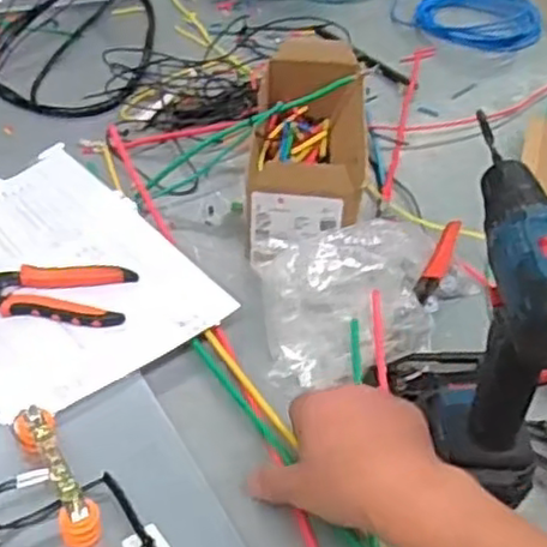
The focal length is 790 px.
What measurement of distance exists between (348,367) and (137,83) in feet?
1.549

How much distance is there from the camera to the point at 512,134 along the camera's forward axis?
897mm

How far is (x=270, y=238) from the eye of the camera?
0.720 meters

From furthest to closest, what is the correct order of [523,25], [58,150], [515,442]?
[523,25] > [58,150] > [515,442]

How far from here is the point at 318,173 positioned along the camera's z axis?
2.224ft

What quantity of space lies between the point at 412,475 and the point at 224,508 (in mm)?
152

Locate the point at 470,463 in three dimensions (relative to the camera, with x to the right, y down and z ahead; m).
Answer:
(0.135, 0.130, 0.544)

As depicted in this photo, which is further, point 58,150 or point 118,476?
point 58,150

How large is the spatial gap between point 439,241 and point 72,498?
41.3 centimetres

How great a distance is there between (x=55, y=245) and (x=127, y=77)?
0.859 feet

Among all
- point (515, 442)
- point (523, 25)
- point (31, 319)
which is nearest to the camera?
point (515, 442)

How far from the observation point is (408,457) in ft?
1.522

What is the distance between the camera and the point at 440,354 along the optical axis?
653mm

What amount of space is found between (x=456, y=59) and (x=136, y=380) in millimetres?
661

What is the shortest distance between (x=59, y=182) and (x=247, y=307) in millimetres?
245

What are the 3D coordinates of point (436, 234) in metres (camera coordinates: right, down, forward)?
(0.156, -0.037, 0.766)

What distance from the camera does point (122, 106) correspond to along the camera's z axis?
894mm

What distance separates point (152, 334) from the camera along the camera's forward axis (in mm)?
645

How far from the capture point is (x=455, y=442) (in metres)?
0.550

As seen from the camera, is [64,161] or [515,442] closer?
[515,442]

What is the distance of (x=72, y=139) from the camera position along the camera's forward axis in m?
0.854

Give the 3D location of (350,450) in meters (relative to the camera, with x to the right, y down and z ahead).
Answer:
(0.046, 0.105, 0.468)

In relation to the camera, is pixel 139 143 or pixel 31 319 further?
pixel 139 143
